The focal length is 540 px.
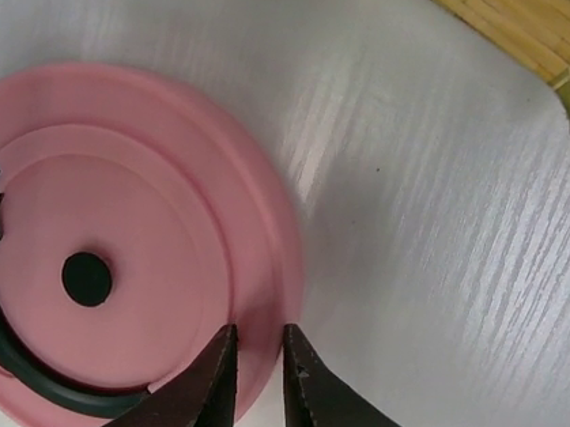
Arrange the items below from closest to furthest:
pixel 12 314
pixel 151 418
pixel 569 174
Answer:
pixel 151 418 < pixel 569 174 < pixel 12 314

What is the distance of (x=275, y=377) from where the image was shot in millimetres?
165

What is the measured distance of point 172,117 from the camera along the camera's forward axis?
0.142 metres

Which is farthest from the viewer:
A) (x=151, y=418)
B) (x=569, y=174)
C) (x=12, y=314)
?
(x=12, y=314)

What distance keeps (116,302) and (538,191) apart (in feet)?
0.397

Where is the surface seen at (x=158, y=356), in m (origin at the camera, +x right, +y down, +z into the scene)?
(-0.038, 0.043, 0.155)

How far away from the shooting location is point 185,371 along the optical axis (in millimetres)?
104

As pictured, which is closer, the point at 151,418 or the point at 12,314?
the point at 151,418

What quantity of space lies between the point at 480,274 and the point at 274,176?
6.3 cm

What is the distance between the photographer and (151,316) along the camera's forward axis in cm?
15.3

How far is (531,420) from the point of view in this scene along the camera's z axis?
0.492 feet

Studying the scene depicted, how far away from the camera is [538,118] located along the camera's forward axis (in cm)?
13.8

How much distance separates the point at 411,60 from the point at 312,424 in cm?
10.0

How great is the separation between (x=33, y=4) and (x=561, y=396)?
0.192 meters

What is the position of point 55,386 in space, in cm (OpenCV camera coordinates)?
(-7.2, 5.4, 16.1)

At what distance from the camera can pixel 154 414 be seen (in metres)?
0.082

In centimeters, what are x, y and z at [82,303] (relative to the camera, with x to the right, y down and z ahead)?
(-6.0, 2.7, 15.5)

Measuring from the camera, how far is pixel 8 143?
15.2 centimetres

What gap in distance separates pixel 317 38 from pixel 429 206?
5.4cm

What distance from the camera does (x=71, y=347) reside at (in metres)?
0.161

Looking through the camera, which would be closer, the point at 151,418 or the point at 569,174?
the point at 151,418

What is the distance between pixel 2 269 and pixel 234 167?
0.273ft
